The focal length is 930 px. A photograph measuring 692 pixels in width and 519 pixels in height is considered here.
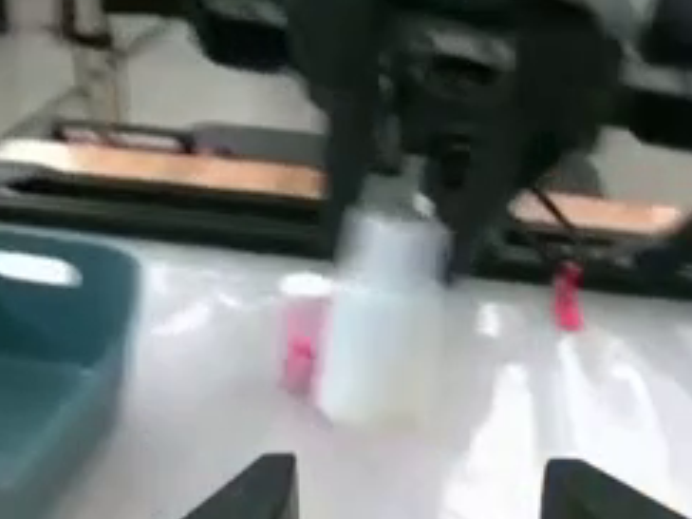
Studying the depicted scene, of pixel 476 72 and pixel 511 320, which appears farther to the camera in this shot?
pixel 511 320

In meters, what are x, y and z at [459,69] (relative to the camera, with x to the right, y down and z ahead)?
(0.034, -0.056, 0.283)

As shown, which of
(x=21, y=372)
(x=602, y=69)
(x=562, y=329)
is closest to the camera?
(x=602, y=69)

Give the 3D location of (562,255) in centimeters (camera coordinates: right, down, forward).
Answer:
(15.1, -0.2, 64.8)

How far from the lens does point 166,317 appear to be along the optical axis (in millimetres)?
576

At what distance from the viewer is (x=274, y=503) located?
8.8 centimetres

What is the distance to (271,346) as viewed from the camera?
0.555 meters

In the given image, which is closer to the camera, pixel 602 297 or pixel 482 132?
pixel 482 132

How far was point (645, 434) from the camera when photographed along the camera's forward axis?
49.6 cm

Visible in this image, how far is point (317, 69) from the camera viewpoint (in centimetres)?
28.2

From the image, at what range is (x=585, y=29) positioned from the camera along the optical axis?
0.263 meters

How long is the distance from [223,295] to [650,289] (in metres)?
0.293

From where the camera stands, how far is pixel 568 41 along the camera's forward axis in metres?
0.264

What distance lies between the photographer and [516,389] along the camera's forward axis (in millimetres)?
529

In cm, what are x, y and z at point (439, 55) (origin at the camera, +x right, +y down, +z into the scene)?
(2.8, -6.1, 28.5)

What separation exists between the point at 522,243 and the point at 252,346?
0.226 meters

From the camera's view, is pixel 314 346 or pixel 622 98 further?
pixel 314 346

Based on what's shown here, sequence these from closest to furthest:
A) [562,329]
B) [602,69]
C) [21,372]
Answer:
[602,69] → [21,372] → [562,329]

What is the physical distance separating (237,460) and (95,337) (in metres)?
0.107

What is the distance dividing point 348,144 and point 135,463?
9.57 inches

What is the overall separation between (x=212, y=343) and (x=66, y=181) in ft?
0.847

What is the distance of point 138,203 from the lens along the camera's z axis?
0.721m

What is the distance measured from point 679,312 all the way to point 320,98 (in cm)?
42.1
